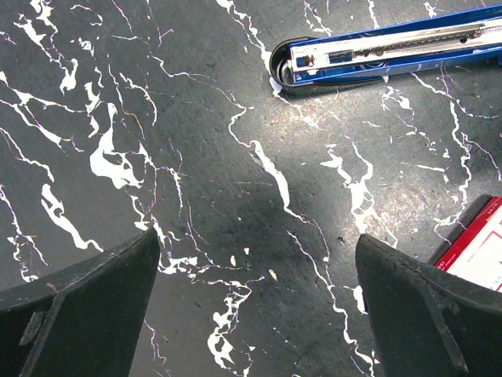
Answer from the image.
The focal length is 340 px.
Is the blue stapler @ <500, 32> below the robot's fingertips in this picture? no
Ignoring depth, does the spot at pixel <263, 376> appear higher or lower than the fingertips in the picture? lower
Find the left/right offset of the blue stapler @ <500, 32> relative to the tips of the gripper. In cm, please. right by 13.3 centimeters
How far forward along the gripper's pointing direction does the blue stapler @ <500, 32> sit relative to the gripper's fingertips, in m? 0.105 meters
